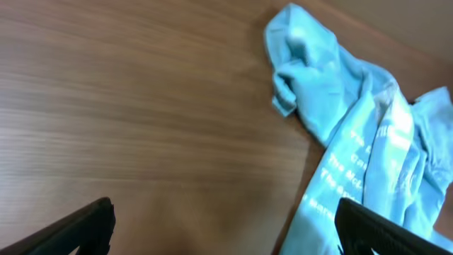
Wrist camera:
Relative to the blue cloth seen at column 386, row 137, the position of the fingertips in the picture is lower.
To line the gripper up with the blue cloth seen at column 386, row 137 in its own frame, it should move 176 mm right and 48 mm down.
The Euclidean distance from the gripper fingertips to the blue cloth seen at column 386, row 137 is 236 mm.
